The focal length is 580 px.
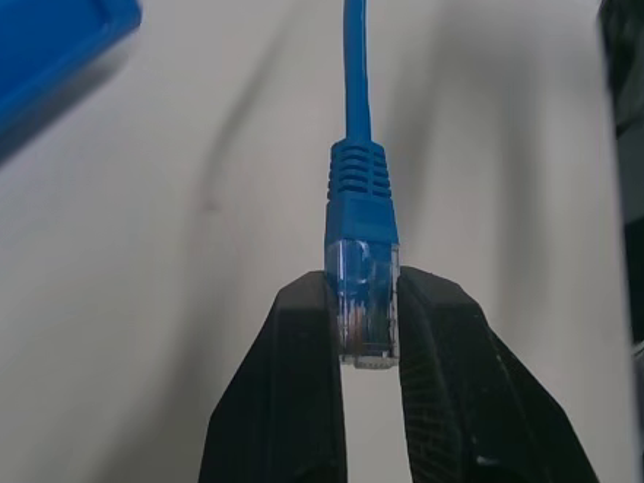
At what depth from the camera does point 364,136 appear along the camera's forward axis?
117 millimetres

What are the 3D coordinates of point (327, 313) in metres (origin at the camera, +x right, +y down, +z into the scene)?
(0.001, 0.010, 0.079)

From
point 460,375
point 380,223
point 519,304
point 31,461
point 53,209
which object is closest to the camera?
point 460,375

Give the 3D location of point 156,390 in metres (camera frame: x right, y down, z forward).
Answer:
(-0.043, 0.039, 0.151)

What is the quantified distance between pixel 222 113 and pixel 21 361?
0.373 feet

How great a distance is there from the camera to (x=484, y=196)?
0.24m

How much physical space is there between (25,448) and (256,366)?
0.09 m

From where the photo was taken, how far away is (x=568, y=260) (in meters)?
0.24

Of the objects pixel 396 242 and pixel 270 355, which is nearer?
pixel 270 355

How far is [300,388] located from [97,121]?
156 mm

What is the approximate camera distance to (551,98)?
315mm

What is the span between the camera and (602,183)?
293 mm

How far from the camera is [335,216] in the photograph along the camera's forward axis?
4.02 inches

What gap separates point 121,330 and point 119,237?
3.1cm

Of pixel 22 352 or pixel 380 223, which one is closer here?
pixel 380 223

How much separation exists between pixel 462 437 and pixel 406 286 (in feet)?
0.10

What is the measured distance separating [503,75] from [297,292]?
26.3 cm

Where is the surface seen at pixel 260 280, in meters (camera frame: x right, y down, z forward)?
(-0.019, 0.012, 0.181)

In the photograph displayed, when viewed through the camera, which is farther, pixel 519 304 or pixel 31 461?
pixel 519 304

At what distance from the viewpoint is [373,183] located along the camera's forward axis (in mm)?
107

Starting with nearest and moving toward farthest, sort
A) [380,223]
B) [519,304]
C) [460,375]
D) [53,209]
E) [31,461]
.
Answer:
[460,375], [380,223], [31,461], [53,209], [519,304]

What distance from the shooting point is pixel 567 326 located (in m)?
0.22

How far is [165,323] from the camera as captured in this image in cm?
16.2
